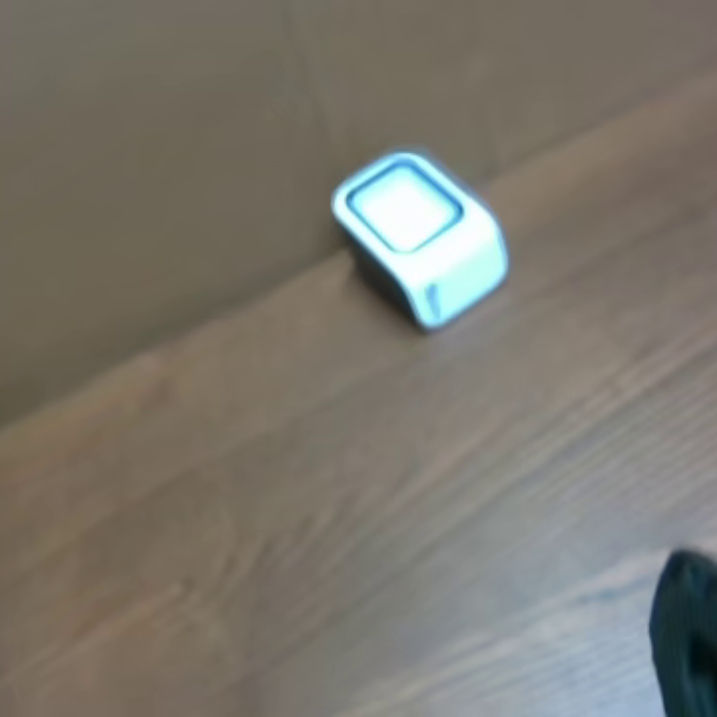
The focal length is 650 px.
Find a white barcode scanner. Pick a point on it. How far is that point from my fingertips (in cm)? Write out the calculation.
Where the fingertips would meet: pixel (262, 589), depth ≈ 9.5 cm
White barcode scanner: pixel (423, 230), depth ≈ 50.4 cm
Forward = object depth − fingertip depth = 50.4 − 9.5 = 40.9 cm
Right of the fingertips ≈ 12.1 cm
Down from the fingertips ≈ -13.5 cm
Distance = √(forward² + right² + down²) = √(40.9² + 12.1² + (-13.5)²) = 44.7 cm
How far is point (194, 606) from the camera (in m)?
0.437
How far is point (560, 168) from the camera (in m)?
0.600
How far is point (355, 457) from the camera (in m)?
0.470
